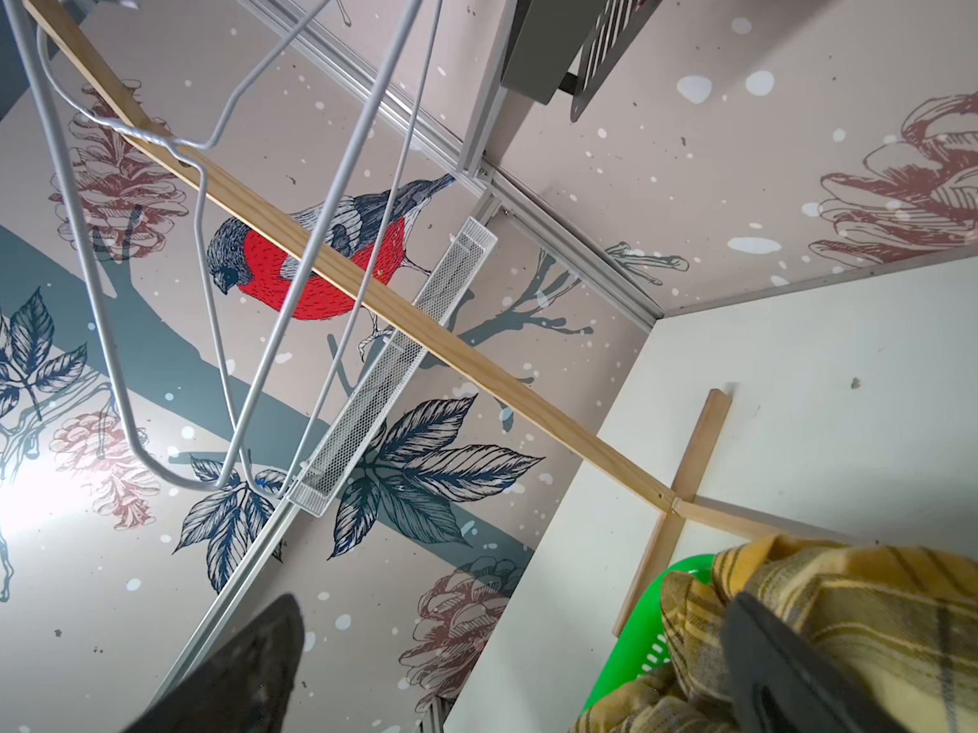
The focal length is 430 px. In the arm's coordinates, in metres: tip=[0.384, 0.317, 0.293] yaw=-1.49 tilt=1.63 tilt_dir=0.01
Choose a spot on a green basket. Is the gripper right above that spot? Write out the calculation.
Green basket: at (641, 649)
Spot straight below the gripper: below the picture
Gap right in the picture ~ -0.097 m
Gap up in the picture ~ 0.147 m
Picture right, in the arm's axes = (cos(yaw), sin(yaw)) = (cos(-1.49), sin(-1.49)) = (0.081, -0.997)
Picture up, in the arm's axes = (-sin(yaw), cos(yaw)) = (0.997, 0.081)
Move = gap right * picture right + gap up * picture up = -0.097 * (0.081, -0.997) + 0.147 * (0.997, 0.081) = (0.139, 0.109) m
New position = tip + move = (0.384, 0.317) + (0.139, 0.109) = (0.523, 0.426) m
Length of the move = sqrt(0.139**2 + 0.109**2) = 0.177 m
Lined up (within 0.02 m)? 0.177 >= 0.02, so no
